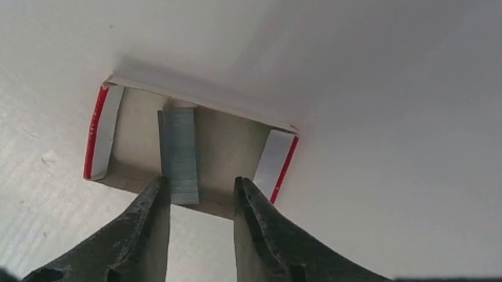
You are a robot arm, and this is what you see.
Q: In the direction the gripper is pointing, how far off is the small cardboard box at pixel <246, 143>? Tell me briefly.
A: About 1.8 cm.
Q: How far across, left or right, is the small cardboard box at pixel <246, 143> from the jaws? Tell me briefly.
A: 1.6 cm to the right, more or less.
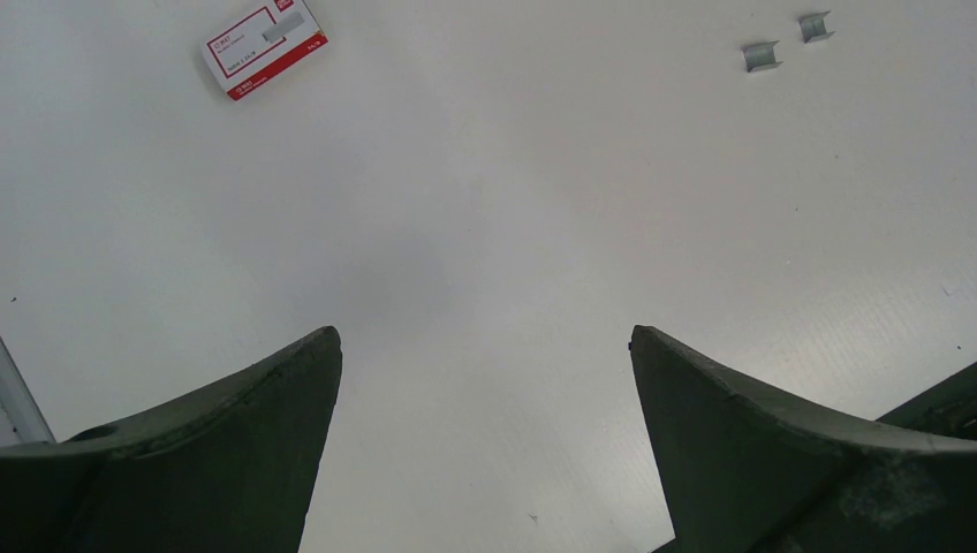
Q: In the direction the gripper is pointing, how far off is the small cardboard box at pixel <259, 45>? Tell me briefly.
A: About 21.4 cm.
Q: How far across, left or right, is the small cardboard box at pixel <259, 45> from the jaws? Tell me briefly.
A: 13.5 cm to the left, more or less.
